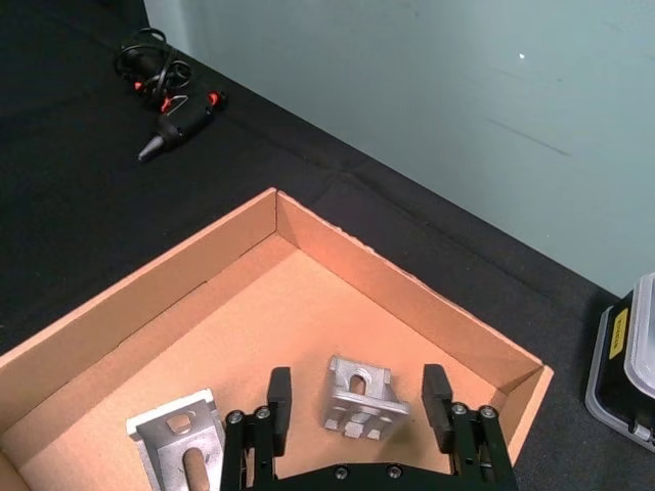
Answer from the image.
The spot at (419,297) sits 240 mm from the camera.
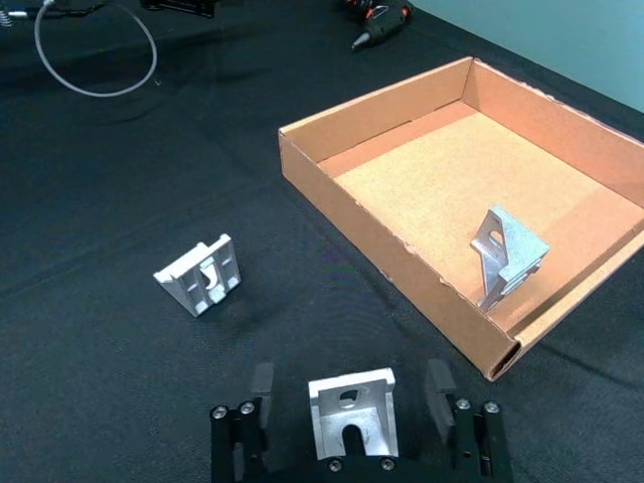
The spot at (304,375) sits 203 mm from the camera.
